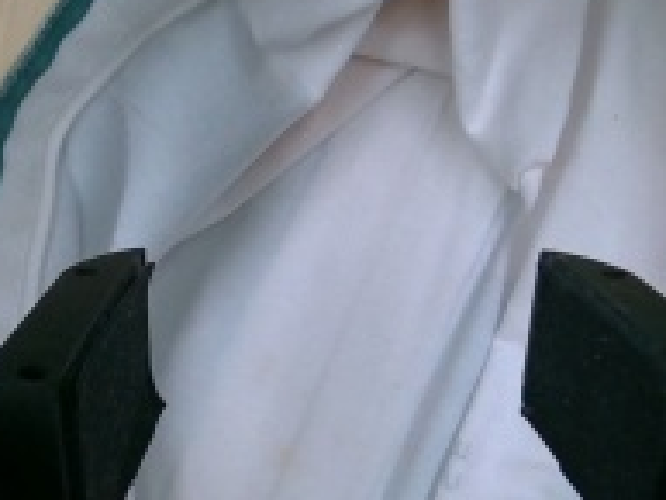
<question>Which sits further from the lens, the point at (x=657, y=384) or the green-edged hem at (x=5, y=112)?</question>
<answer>the green-edged hem at (x=5, y=112)</answer>
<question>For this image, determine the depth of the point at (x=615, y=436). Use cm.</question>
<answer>approximately 8.8 centimetres</answer>
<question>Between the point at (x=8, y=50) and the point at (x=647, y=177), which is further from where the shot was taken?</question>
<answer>the point at (x=8, y=50)</answer>
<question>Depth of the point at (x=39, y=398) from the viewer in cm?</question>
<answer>approximately 7.2 centimetres</answer>
